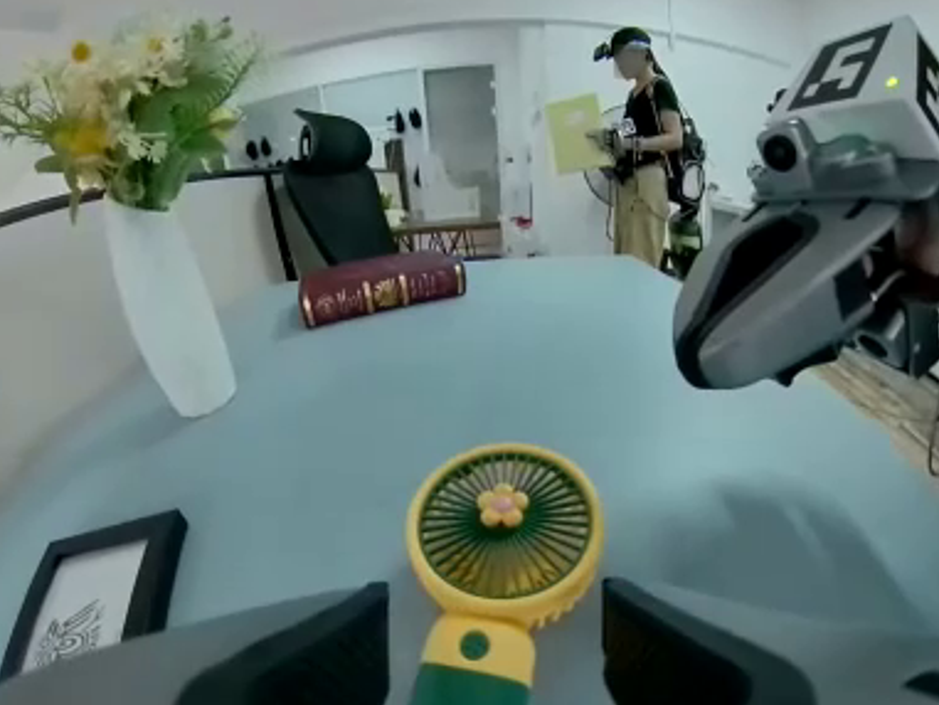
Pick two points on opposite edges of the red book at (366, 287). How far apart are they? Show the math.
Real span ≈ 22.1 cm
Endpoints: (299, 302), (463, 266)
Span in the image = sqrt((463 - 299)^2 + (302 - 266)^2) = 168 px
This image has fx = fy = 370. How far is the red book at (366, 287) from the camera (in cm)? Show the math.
Distance from the camera = focal length * real span / span in the image = 370 * 22.1 / 168 = 48.7 cm
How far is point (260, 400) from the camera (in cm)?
30.0
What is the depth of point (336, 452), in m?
0.239
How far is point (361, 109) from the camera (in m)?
3.584
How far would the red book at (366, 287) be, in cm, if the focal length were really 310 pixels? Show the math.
Distance from the camera = focal length * real span / span in the image = 310 * 22.1 / 168 = 40.8 cm
